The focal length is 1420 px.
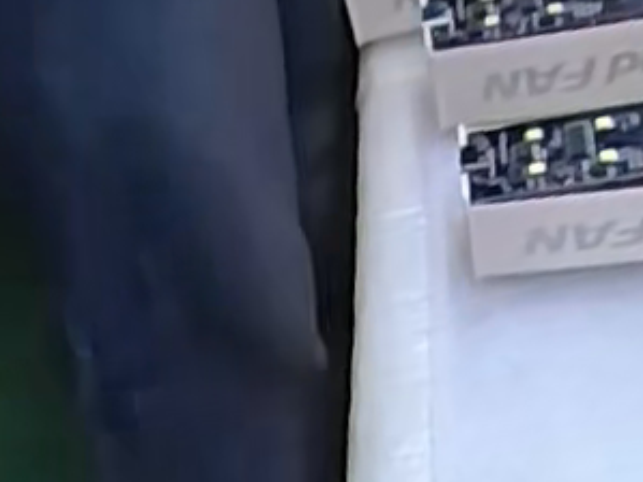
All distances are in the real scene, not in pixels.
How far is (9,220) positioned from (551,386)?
1046mm

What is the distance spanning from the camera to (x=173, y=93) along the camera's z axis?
63.4 cm

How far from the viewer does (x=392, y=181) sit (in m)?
0.368

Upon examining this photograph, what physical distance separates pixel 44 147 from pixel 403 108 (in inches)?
13.00

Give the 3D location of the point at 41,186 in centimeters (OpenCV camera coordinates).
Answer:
(-13.6, -2.7, 70.1)

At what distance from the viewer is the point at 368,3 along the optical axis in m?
0.392

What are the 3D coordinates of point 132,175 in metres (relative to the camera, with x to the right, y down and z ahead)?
(-0.089, -0.031, 0.675)

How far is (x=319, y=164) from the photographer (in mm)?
939

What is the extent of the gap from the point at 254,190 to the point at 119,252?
3.34 inches

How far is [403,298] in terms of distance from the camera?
34.2 cm

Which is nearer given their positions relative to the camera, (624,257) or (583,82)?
(624,257)

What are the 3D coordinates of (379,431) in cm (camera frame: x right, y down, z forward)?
(1.3, 4.3, 32.4)

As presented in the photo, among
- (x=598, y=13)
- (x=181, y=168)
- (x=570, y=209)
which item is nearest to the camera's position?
(x=570, y=209)

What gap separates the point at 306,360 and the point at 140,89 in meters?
0.197

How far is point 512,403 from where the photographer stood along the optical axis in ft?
1.043

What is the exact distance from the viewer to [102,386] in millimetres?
785

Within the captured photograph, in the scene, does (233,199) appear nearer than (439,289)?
No

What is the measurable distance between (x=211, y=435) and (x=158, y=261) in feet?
0.407

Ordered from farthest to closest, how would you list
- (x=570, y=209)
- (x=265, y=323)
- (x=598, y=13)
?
(x=265, y=323)
(x=598, y=13)
(x=570, y=209)

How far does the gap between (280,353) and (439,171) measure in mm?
410

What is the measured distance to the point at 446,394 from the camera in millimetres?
323

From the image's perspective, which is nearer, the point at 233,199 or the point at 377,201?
the point at 377,201

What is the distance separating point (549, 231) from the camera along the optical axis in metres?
0.326
